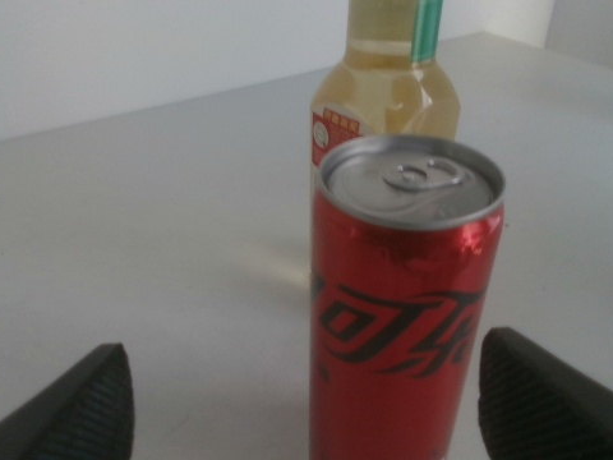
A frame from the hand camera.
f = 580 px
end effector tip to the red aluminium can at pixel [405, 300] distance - 5.5 centimeters.
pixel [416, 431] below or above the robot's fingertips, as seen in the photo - Below.
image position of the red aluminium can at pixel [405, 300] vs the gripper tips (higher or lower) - Higher.
